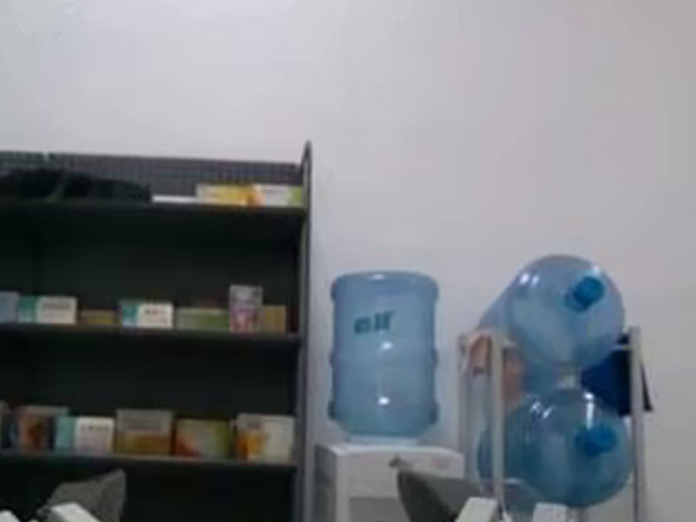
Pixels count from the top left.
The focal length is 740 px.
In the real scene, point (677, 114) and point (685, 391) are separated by eighty-three centimetres, point to point.
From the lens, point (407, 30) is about two hundred thirty-one centimetres away.
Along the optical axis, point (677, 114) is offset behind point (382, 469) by seventy-five centimetres.
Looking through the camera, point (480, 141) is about two hundred twenty-eight centimetres away.
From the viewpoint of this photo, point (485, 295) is two hundred twenty centimetres away.
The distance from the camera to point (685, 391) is two hundred twenty-five centimetres.
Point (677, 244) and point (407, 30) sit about one hundred two centimetres from each other.
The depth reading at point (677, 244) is two hundred thirty-two centimetres.
